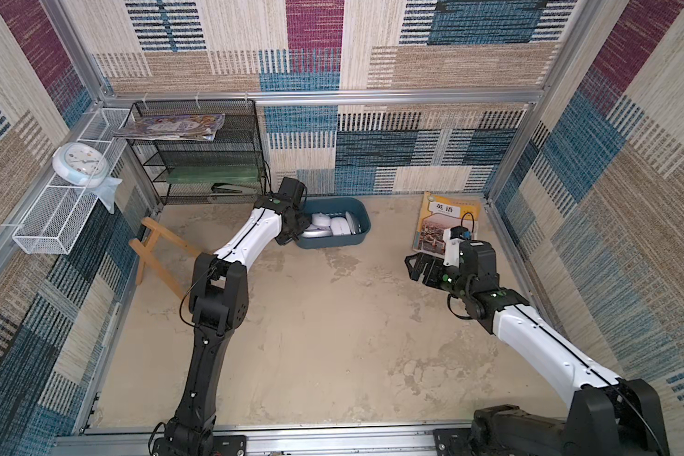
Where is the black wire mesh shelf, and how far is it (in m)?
(228, 168), 1.138 m
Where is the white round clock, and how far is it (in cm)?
(81, 163), 76.2 cm
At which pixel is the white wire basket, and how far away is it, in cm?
(86, 162), 76.7 cm
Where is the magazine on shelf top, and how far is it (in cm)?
(171, 124), 91.8 cm
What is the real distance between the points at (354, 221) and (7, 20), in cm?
92.2
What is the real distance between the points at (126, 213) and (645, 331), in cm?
132.0
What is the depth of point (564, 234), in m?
0.93
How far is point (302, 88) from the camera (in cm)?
95.5
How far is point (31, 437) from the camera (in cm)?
71.0
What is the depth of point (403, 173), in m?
1.20
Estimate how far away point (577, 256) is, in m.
0.88
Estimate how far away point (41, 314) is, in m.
0.74
